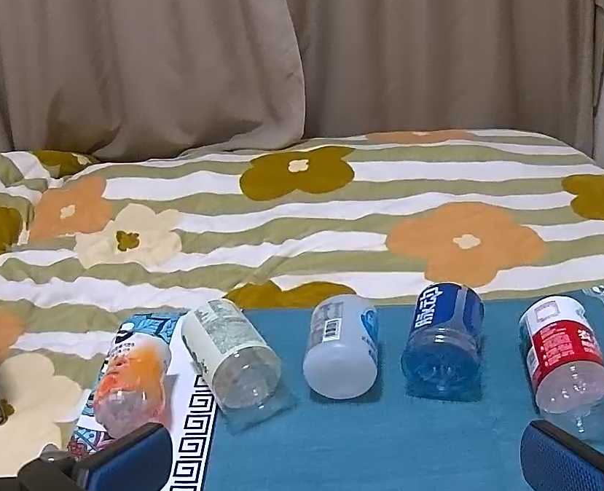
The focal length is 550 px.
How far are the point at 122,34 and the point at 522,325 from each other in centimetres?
135.9

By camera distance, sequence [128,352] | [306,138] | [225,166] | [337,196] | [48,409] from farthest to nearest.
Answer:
1. [306,138]
2. [225,166]
3. [337,196]
4. [48,409]
5. [128,352]

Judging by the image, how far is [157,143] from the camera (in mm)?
1571

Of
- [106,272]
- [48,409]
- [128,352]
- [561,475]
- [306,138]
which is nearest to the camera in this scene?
[561,475]

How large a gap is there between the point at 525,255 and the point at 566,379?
0.568 m

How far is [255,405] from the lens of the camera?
439 millimetres

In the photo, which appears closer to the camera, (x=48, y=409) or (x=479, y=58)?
(x=48, y=409)

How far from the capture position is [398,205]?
3.550ft

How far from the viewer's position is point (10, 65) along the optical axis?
4.707 ft

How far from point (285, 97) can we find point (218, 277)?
23.99 inches

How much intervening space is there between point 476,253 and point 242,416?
2.036ft

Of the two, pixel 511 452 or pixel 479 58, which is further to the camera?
pixel 479 58

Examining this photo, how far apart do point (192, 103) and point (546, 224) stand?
997 mm

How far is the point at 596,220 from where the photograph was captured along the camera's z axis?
96.4cm

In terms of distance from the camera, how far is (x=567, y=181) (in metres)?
1.115

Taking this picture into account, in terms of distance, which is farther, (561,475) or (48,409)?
(48,409)

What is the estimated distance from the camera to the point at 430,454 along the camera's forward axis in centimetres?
38.2

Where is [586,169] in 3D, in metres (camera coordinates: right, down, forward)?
(0.680, -0.199, 1.176)

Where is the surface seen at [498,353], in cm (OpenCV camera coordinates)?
(17.8, 9.7, 46.4)

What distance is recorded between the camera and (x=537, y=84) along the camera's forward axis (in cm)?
141.2

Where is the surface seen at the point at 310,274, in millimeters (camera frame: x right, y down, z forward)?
(14, 49, 934)

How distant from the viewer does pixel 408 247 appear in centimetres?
96.4

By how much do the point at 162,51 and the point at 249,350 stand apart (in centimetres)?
122.7
